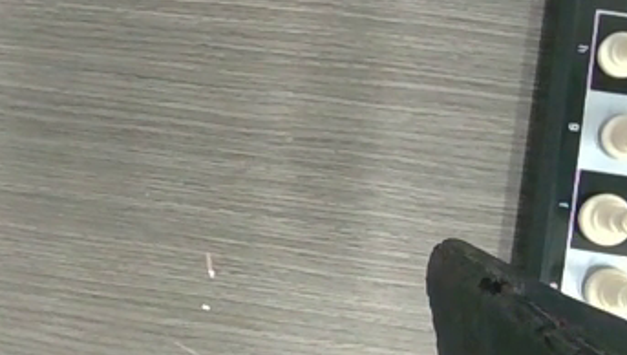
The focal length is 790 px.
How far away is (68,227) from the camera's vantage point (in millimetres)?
332

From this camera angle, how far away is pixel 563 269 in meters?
0.325

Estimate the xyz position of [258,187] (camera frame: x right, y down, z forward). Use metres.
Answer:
(-0.025, 0.004, 0.337)

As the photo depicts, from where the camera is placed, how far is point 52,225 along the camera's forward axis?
332mm

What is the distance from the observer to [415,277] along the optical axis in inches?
13.36

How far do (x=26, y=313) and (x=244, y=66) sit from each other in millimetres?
142

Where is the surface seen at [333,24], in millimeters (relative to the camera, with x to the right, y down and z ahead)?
(7, -66, 342)

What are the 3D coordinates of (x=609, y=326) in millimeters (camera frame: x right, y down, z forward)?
(35, 18, 102)

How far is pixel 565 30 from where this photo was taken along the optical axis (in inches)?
13.09

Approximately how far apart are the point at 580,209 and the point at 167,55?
7.07 inches

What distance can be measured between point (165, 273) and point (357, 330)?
84 millimetres

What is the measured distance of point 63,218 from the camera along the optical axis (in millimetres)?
332

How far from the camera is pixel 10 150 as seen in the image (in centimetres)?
33.2

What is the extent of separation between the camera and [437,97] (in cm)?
34.3

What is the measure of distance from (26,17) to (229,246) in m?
0.135

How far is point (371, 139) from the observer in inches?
13.41
